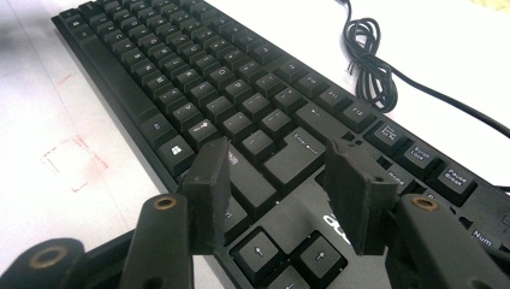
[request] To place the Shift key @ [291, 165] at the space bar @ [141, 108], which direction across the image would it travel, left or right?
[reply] left
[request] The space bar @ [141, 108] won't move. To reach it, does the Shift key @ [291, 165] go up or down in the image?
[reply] up
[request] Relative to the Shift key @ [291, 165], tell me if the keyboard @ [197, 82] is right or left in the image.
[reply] left
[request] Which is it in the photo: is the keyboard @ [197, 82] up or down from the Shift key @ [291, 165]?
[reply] up
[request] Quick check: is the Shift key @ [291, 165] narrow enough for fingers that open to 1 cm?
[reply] no
